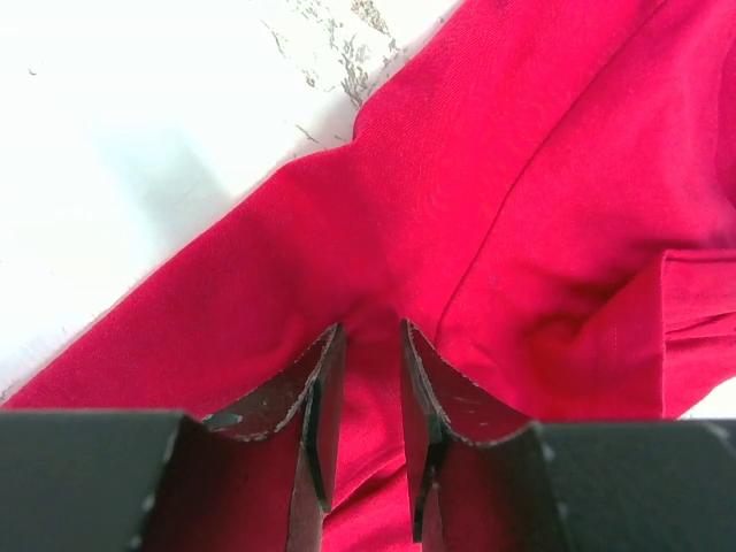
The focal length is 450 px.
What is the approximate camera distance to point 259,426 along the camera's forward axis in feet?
0.23

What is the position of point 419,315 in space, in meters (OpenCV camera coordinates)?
(0.015, 0.013, 0.155)

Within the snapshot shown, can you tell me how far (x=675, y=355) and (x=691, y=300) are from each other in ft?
0.12

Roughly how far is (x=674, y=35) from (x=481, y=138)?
0.08 m

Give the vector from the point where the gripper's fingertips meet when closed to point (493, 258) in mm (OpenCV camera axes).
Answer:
(44, -25, 10)

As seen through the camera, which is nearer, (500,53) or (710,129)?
(500,53)

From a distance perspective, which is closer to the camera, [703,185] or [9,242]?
[9,242]

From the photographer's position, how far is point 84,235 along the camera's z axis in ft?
0.39

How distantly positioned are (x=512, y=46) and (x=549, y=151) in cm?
3.7

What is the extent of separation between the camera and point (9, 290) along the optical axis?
11.4 cm

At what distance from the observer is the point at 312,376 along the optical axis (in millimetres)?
97

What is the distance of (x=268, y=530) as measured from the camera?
6.3 centimetres

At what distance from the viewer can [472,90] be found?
140mm

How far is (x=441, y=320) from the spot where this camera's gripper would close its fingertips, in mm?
27

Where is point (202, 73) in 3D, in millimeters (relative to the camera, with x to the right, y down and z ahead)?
(-45, -54, 118)

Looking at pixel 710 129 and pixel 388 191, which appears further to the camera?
pixel 710 129

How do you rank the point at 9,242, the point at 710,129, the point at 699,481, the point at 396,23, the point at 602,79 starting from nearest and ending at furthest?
1. the point at 699,481
2. the point at 9,242
3. the point at 396,23
4. the point at 602,79
5. the point at 710,129

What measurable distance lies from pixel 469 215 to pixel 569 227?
43 millimetres

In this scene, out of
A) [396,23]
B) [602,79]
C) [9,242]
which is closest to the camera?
[9,242]

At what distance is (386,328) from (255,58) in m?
0.09

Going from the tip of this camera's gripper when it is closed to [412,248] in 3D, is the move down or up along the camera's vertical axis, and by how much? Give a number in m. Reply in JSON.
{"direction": "up", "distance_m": 0.028}

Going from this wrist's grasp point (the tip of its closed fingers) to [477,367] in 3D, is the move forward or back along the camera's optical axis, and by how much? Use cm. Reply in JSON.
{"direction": "forward", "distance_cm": 2.0}

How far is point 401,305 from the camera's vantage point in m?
0.15

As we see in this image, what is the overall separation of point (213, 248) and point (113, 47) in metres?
0.06

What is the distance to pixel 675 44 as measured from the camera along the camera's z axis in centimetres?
15.6

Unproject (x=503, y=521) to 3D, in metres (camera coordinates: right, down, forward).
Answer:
(0.014, 0.026, 0.047)

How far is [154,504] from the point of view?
3.3cm
